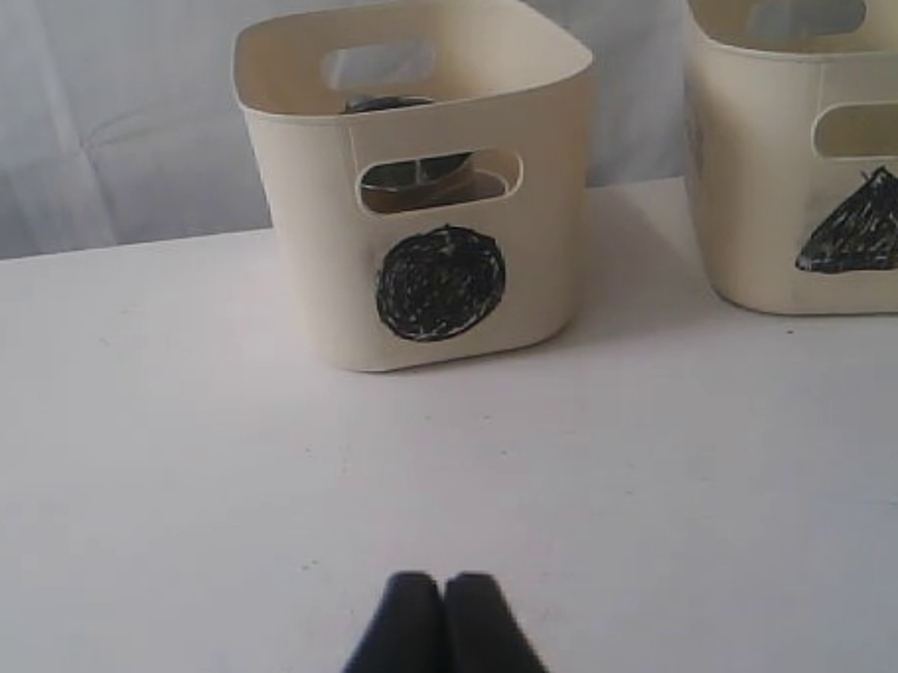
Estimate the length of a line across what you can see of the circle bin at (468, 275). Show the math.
Physical size ≈ 15.8 cm
Edges: (269, 202), (586, 158)
Size in the image = √((586 - 269)² + (202 - 158)²) = 320 px
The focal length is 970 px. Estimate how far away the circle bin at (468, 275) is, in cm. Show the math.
Distance from the camera = focal length × physical size / size in the image = 970 × 15.8 / 320 = 47.9 cm
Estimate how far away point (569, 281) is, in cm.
52.4
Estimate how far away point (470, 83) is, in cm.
66.8
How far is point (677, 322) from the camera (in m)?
0.54
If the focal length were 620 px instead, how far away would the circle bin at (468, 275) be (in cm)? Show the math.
Distance from the camera = focal length × physical size / size in the image = 620 × 15.8 / 320 = 30.6 cm
